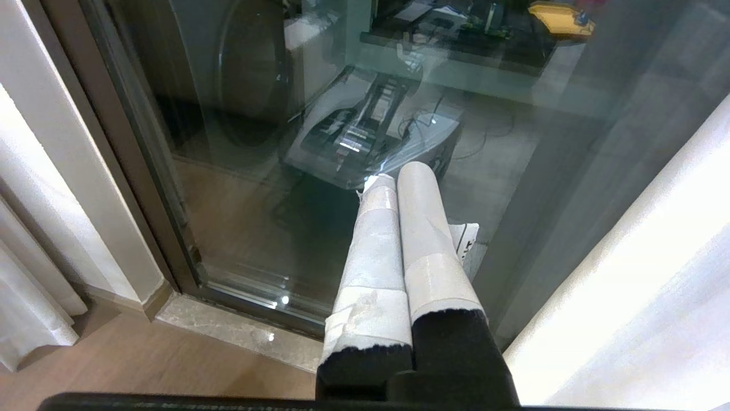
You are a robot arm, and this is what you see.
Input: Which of these is closer to the viewer: the spot at column 35, row 344 or the spot at column 121, row 129?
Output: In the comparison between the spot at column 35, row 344 and the spot at column 121, row 129, the closer to the camera is the spot at column 121, row 129.
Input: distance from camera to the stone threshold at pixel column 239, row 334?
Output: The stone threshold at pixel column 239, row 334 is at a depth of 963 mm.
Input: How far back from the lens is the spot at column 282, row 381?
Output: Along the camera's viewing axis, the spot at column 282, row 381 is 883 mm out.
Input: What's the range from the camera to the spot at column 119, row 247?
Output: The depth of the spot at column 119, row 247 is 851 mm.
